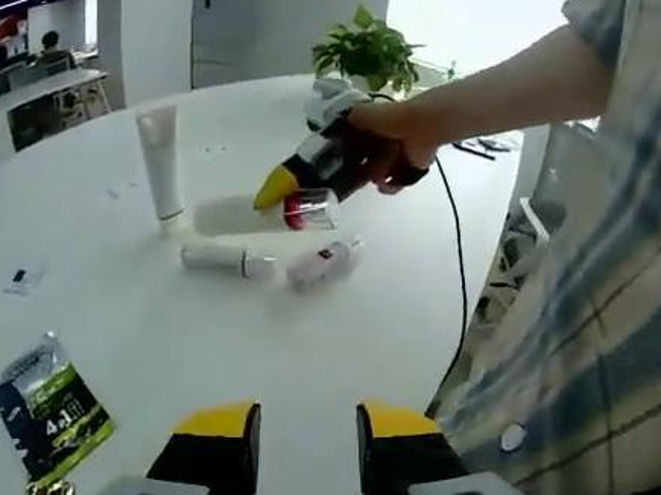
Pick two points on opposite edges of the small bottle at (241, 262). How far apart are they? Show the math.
Physical size: about 12.4 cm
Opposite edges: (181, 252), (276, 269)
Size in the image = sqrt((276 - 181)^2 + (269 - 252)^2) = 97 px
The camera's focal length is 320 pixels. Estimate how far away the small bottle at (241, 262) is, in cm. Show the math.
Depth = focal length * physical size / size in the image = 320 * 12.4 / 97 = 40.9 cm
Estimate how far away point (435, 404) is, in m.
0.287
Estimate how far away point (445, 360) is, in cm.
32.9
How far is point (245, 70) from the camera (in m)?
2.892
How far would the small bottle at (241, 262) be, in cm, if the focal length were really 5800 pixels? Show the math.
Depth = focal length * physical size / size in the image = 5800 * 12.4 / 97 = 741.4 cm
